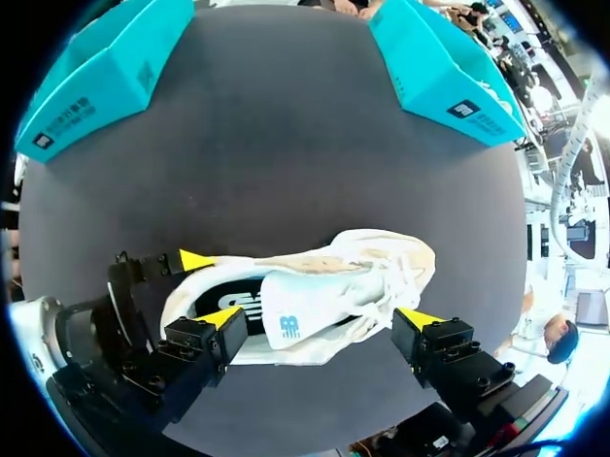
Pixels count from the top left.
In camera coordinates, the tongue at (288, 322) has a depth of five inches.
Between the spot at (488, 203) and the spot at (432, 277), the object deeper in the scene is the spot at (488, 203).
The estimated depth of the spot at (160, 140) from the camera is eight inches.
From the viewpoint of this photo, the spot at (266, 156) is nine inches away.
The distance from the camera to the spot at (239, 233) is nine inches.
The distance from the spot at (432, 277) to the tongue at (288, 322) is ten inches.
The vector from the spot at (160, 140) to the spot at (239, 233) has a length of seven inches.
